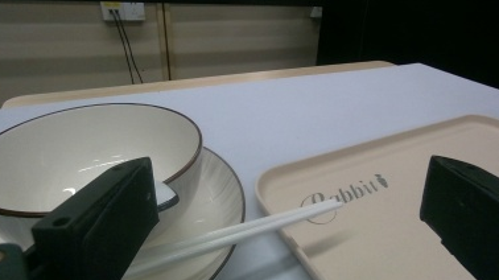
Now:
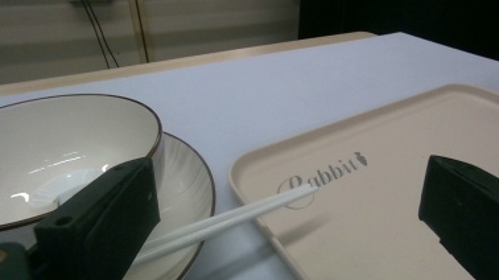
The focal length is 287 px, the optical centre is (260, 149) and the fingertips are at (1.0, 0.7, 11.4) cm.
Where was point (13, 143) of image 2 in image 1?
[68, 143]
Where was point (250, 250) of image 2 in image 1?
[274, 259]
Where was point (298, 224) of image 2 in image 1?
[321, 238]
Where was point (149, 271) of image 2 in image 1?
[181, 270]
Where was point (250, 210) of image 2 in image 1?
[275, 220]
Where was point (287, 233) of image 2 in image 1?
[310, 245]
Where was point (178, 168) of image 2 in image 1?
[208, 177]
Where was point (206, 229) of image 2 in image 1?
[233, 235]
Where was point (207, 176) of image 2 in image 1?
[237, 187]
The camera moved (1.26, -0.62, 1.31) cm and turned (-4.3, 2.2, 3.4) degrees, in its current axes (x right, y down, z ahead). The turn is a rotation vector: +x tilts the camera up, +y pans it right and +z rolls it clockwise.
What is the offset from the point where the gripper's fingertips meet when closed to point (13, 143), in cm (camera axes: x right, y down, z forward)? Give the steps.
Same point in image 1: (68, 143)
Lens distortion: small
Without the rotation = (68, 143) rotated by (4.3, -2.2, -3.4) degrees = (50, 133)
Parallax in x = 50 − 13 = 37 px
Pixels from centre = 50 − 260 = -210 px
Depth = (focal length × move right − pixels from centre × move ahead) / parallax = (287 × 1.26 − (-210) × 1.31) / 37 = (361.62 − (-275.1)) / 37 = 636.72 / 37 = 17.2 cm
Right of the camera = (x − centre x) × depth / focal length = (13 − 260) × 17.2 / 287 = -14.8 cm
Down from the camera = (y − centre y) × depth / focal length = (143 − 149) × 17.2 / 287 = -0.4 cm
Offset = (right, down, depth) − fingertips = (-14.8, -0.4, 17.2) − (1.0, 0.7, 11.4) = (-15.8, -1.1, 5.8) cm
If I closed now, would that point be between the fingertips? no
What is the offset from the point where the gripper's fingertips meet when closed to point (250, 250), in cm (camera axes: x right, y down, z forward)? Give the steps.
Same point in image 1: (274, 259)
Lens distortion: small
Without the rotation = (274, 259) rotated by (4.3, -2.2, -3.4) degrees = (268, 234)
Parallax in x = 268 − 250 = 18 px
Pixels from centre = 268 − 260 = 8 px
Depth = (focal length × move right − pixels from centre × move ahead) / parallax = (287 × 1.26 − 8 × 1.31) / 18 = (361.62 − 10.48) / 18 = 351.14 / 18 = 19.5 cm
Right of the camera = (x − centre x) × depth / focal length = (250 − 260) × 19.5 / 287 = -0.7 cm
Down from the camera = (y − centre y) × depth / focal length = (250 − 149) × 19.5 / 287 = 6.9 cm
Offset = (right, down, depth) − fingertips = (-0.7, 6.9, 19.5) − (1.0, 0.7, 11.4) = (-1.7, 6.2, 8.1) cm
If I closed now, would that point be between the fingertips? no
